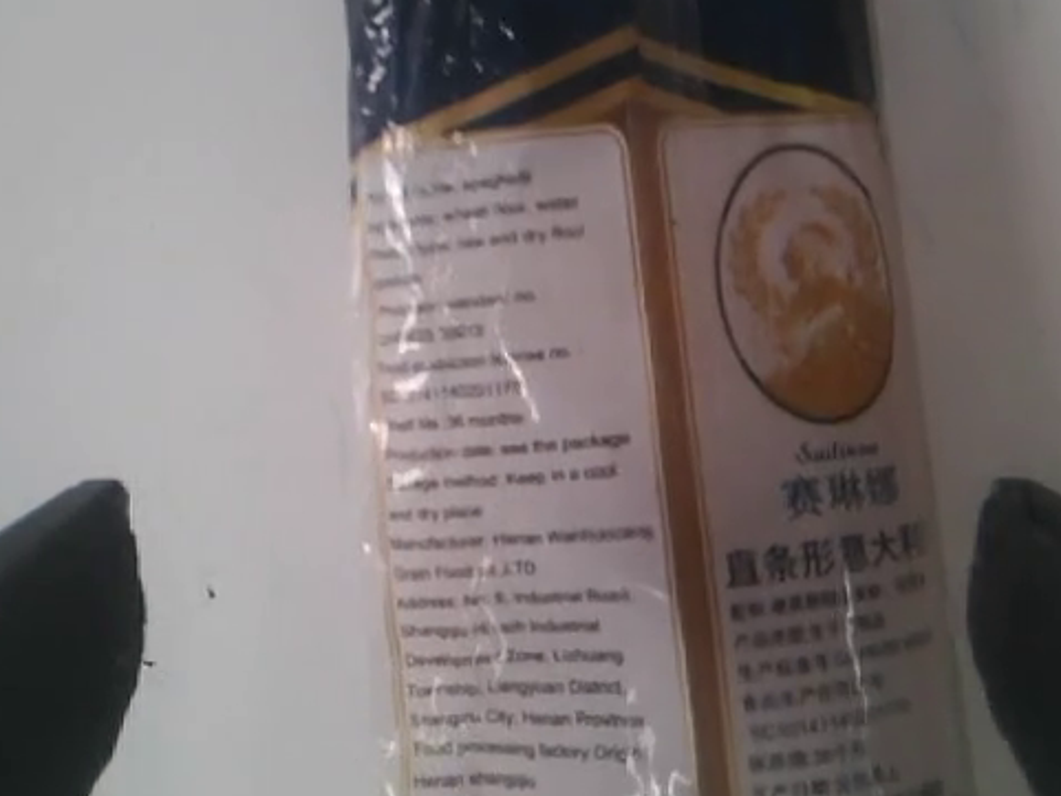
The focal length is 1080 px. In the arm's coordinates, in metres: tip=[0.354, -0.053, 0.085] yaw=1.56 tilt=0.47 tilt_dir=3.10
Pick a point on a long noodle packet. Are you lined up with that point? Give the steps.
Long noodle packet: pixel (654, 543)
Spot straight below the gripper: (552, 517)
Error right in the picture ≈ 0.015 m
Error up in the picture ≈ -0.004 m
Picture right, in the arm's axes = (cos(yaw), sin(yaw)) = (cos(1.56), sin(1.56)) = (0.011, 1.000)
Picture up, in the arm's axes = (-sin(yaw), cos(yaw)) = (-1.000, 0.011)
Move = error right * picture right + error up * picture up = 0.015 * (0.011, 1.000) + (-0.004) * (-1.000, 0.011) = (0.004, 0.015) m
Goal = tip + move = (0.354, -0.053) + (0.004, 0.015) = (0.358, -0.038) m
Length of the move = sqrt(0.004^2 + 0.015^2) = 0.016 m
Lined up (within 0.02 m)? 0.016 < 0.02, so yes
